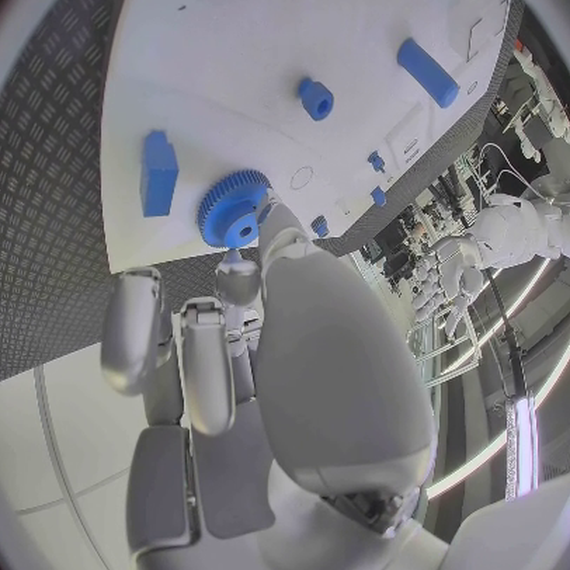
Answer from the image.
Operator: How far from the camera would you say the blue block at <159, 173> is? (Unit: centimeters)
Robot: 5.8 centimeters.
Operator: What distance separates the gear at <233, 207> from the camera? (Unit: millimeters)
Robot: 119 millimeters.
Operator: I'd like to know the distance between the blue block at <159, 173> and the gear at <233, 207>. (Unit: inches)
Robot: 2.5 inches.
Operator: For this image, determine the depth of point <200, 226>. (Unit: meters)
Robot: 0.123 meters.
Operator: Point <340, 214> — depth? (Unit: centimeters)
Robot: 28.8 centimeters.
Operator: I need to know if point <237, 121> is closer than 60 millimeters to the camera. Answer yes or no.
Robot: No.
